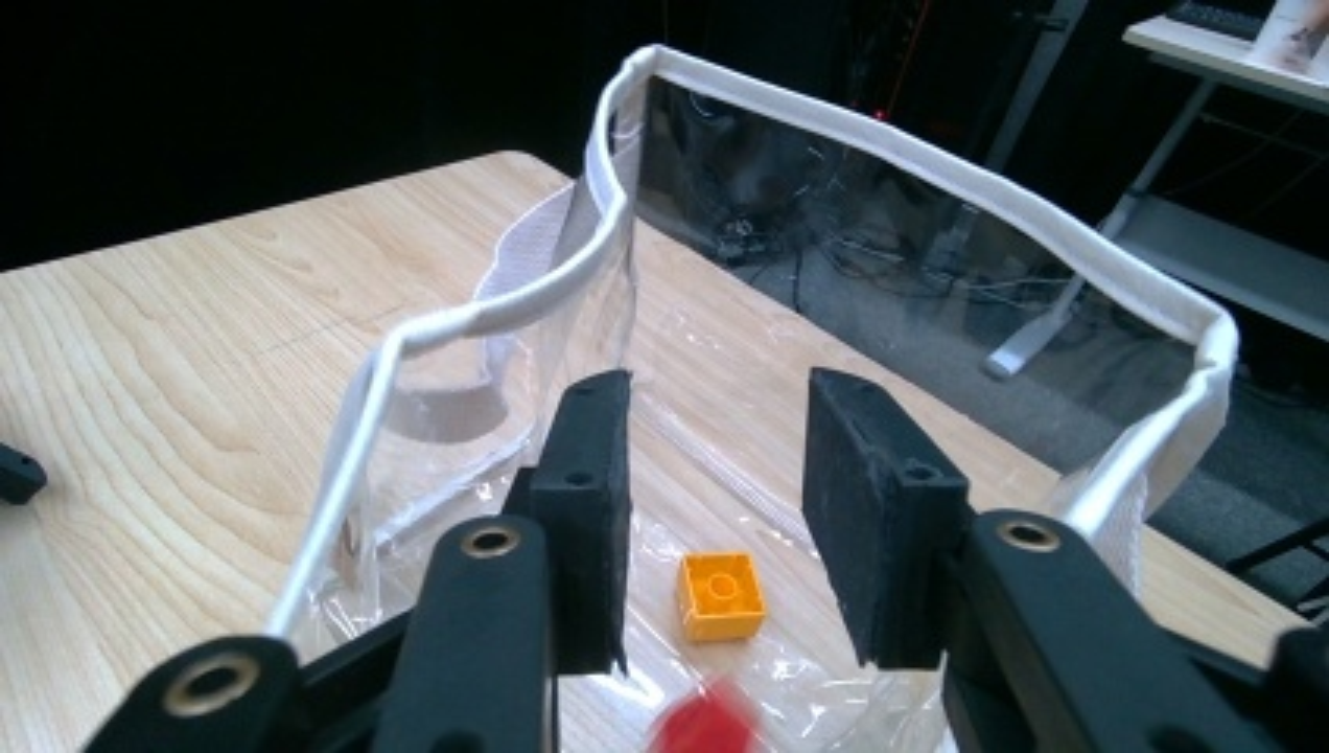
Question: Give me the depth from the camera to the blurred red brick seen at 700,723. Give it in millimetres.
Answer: Somewhere near 265 millimetres.

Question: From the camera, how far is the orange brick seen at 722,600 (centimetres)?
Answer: 28.8 centimetres, roughly.

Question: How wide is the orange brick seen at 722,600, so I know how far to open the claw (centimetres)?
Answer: Roughly 3.6 centimetres.

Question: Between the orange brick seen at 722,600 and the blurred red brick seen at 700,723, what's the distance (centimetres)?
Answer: I'd say 4.8 centimetres.

